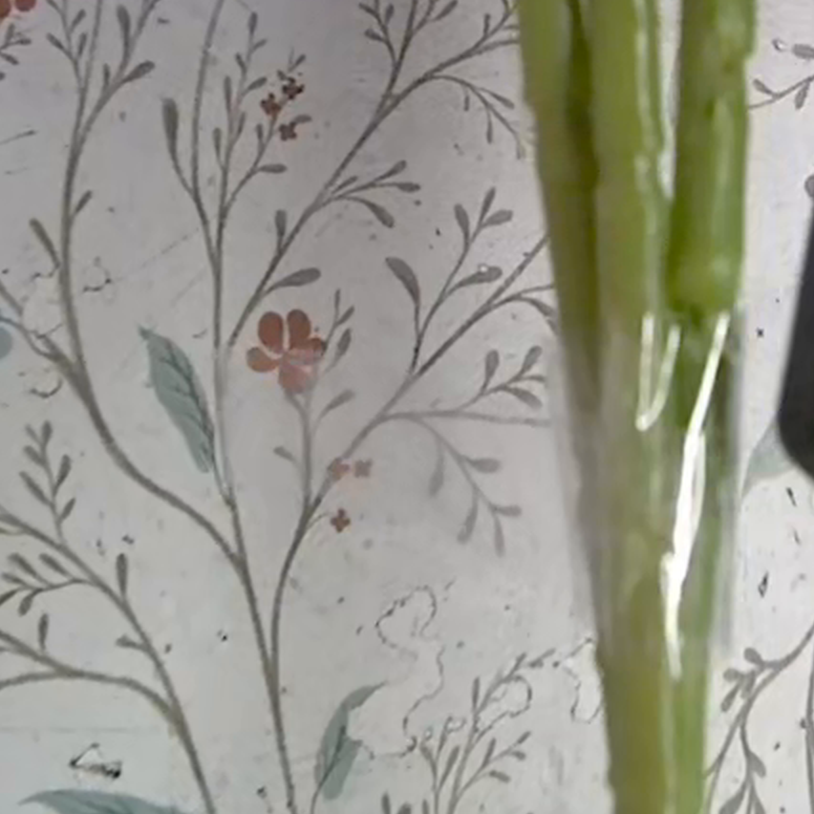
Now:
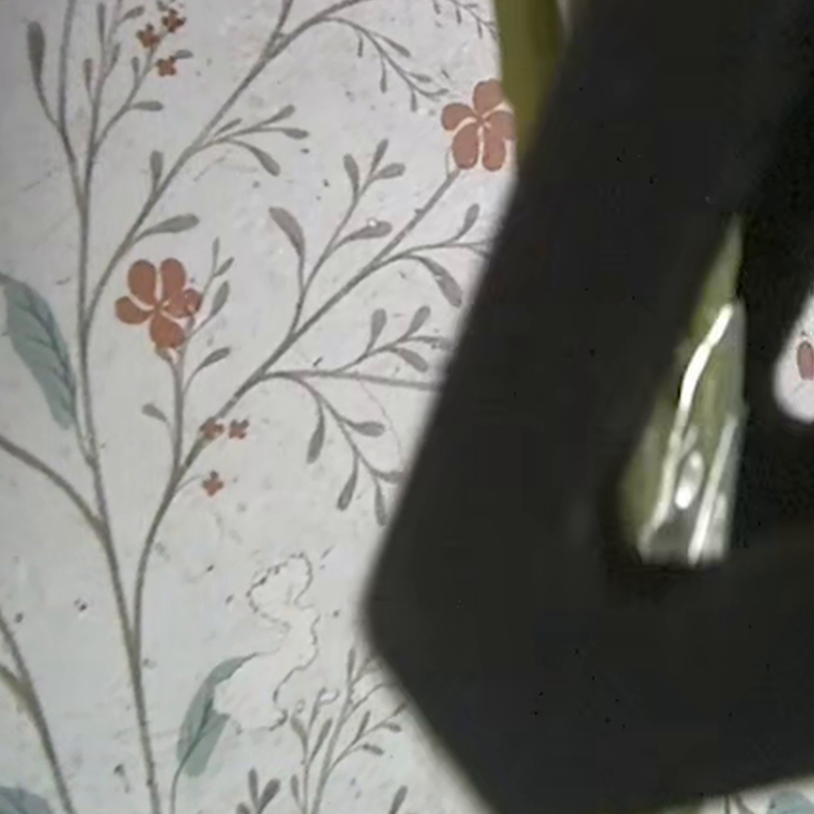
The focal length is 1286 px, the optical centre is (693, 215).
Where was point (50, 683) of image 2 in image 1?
[197, 709]
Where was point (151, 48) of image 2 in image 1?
[273, 115]
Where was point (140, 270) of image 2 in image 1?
[268, 321]
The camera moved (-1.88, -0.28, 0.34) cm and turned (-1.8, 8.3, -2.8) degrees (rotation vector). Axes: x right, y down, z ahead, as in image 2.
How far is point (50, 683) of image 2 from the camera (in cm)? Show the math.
Match in image 1: (197, 709)
Lens distortion: small, but non-square pixels can throw off triangulation
Depth by eye ≈ 22.5 cm
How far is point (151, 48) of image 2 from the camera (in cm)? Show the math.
Match in image 1: (273, 115)
Lens distortion: small, but non-square pixels can throw off triangulation
Depth by eye ≈ 24.2 cm
